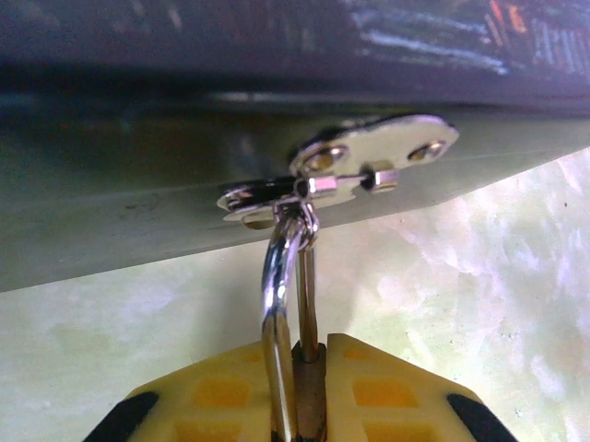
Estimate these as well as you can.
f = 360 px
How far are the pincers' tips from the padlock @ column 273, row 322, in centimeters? The gap is 3.8 cm.
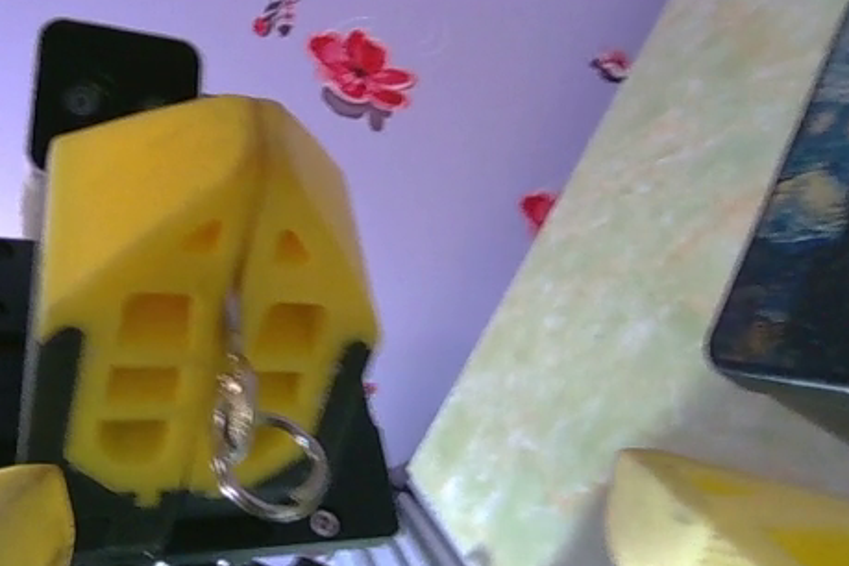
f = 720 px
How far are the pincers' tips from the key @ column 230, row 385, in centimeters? The gap is 2.2 cm.
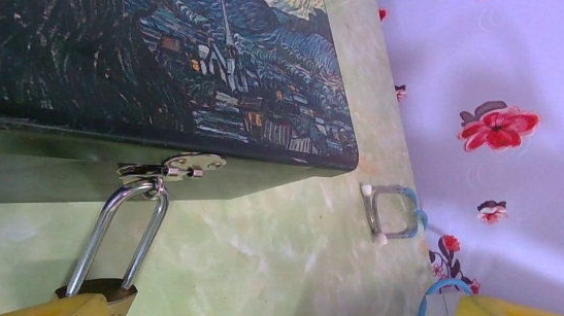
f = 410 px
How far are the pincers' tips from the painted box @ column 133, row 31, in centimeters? The gap is 7.6 cm.
